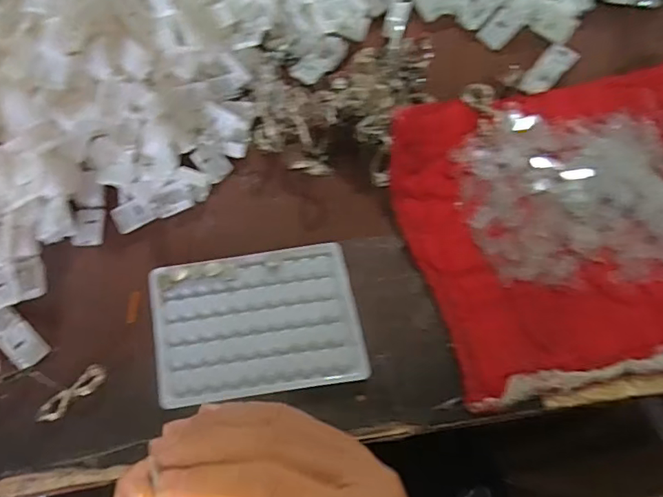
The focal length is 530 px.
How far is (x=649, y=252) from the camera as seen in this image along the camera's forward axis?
0.40 m

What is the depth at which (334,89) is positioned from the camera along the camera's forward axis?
0.40 metres

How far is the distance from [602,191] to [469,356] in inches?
6.06

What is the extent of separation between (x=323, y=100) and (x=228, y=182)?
91mm

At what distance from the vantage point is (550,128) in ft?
1.42

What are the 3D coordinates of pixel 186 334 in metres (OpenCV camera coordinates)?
(-0.095, 0.057, 0.335)

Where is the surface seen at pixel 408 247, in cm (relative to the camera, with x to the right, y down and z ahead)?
(5.0, 0.0, 38.2)

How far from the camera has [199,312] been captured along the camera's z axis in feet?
1.12

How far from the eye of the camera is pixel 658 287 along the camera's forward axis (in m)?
0.39

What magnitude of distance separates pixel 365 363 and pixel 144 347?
141 millimetres

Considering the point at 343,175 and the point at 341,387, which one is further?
the point at 343,175

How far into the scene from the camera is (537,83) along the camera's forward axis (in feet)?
1.48

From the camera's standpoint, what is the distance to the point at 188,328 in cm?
33.7

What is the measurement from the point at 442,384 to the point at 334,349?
6.9 cm

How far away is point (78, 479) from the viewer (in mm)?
294

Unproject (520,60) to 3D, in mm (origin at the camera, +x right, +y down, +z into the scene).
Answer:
(144, -149, 462)

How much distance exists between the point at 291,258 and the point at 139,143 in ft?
0.44

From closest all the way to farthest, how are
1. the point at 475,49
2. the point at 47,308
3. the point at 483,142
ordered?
the point at 47,308
the point at 483,142
the point at 475,49

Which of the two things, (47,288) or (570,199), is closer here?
(47,288)

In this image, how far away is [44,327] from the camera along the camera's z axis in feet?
1.06

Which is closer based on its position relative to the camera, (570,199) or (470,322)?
(470,322)

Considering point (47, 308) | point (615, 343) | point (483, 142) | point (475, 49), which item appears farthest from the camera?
point (475, 49)

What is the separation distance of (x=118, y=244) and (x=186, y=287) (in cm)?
6.0
